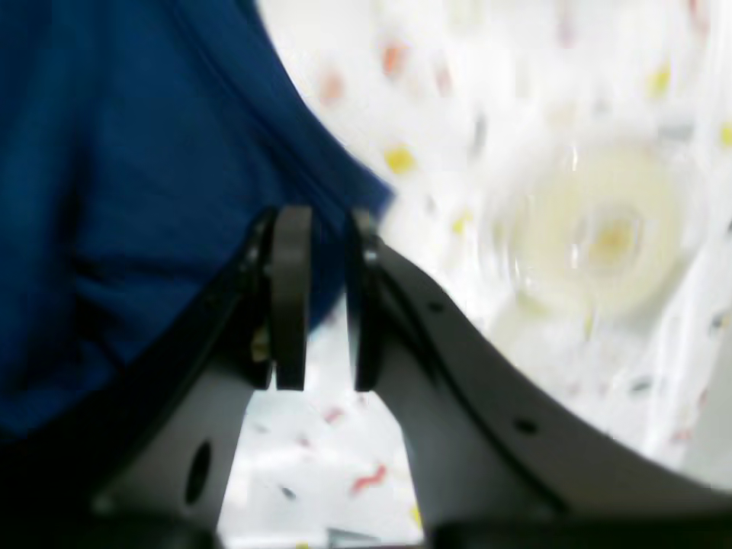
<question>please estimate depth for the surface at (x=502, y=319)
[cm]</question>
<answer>Approx. 18.2 centimetres</answer>
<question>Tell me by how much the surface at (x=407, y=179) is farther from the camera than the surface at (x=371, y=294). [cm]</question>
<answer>Approx. 6.9 centimetres</answer>
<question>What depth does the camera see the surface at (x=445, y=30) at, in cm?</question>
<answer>Approx. 14.3 centimetres</answer>
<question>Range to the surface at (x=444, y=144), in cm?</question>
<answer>Approx. 15.5 centimetres</answer>
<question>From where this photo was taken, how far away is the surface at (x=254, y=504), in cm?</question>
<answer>Approx. 17.8 centimetres</answer>
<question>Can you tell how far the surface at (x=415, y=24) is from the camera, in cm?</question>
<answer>Approx. 14.1 centimetres</answer>
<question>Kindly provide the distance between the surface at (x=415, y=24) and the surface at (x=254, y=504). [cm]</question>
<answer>Approx. 19.8 centimetres</answer>
